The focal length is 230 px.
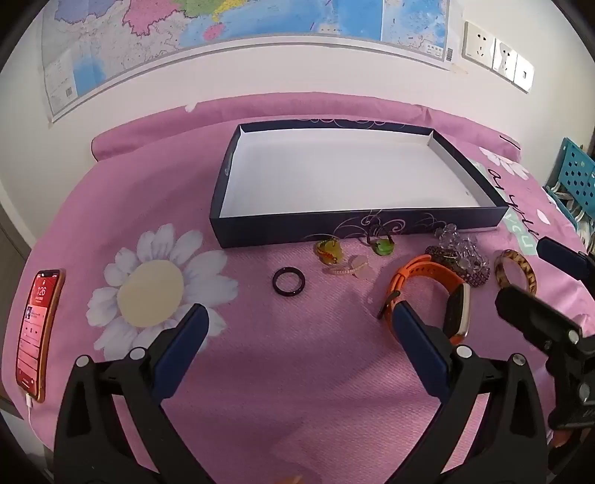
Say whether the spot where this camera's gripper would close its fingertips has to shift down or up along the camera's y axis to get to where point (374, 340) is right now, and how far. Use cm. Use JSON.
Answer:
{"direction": "down", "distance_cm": 2.7}

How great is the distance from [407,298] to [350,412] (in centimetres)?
8.7

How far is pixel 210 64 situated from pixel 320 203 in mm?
322

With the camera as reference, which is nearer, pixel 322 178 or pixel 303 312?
pixel 303 312

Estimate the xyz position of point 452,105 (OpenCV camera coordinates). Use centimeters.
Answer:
(31.3, -27.6, 32.9)

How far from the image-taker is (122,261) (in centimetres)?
15.9

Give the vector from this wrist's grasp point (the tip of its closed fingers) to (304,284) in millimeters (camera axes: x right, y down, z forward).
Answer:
(4, -5, 20)

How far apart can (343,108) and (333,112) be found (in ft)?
0.065

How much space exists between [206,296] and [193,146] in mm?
235

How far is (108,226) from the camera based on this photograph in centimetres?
18.7

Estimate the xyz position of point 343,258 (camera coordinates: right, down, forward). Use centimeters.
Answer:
(3.2, 1.3, 16.5)

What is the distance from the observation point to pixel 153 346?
6.9 cm

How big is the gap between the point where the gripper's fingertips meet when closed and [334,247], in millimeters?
51

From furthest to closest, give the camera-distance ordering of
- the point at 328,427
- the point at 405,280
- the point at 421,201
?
the point at 421,201 → the point at 405,280 → the point at 328,427

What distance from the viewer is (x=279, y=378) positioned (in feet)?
0.368

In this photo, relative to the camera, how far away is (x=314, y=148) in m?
0.268

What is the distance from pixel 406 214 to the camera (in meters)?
0.160

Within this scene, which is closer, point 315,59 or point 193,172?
point 193,172

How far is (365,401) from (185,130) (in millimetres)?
442

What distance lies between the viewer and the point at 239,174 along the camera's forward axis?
0.231m

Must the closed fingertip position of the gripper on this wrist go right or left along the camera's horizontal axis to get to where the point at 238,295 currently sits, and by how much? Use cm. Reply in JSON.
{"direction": "left", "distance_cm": 4.1}

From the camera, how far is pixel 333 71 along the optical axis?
306 millimetres

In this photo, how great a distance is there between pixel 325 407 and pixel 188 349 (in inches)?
3.10

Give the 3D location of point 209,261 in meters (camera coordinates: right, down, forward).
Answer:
(-0.068, 0.016, 0.163)

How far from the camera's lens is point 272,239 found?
17.0 centimetres

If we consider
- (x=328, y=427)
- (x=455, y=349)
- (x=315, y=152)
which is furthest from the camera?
(x=315, y=152)

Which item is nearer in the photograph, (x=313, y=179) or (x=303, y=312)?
(x=303, y=312)
